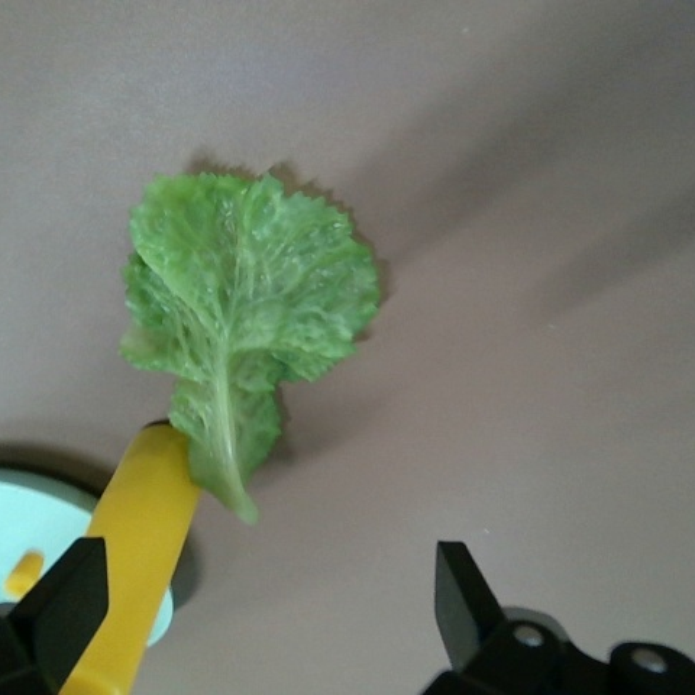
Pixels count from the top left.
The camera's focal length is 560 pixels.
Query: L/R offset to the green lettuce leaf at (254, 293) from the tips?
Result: Left by 1.4 cm.
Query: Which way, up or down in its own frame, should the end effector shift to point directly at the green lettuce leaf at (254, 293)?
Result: Up.
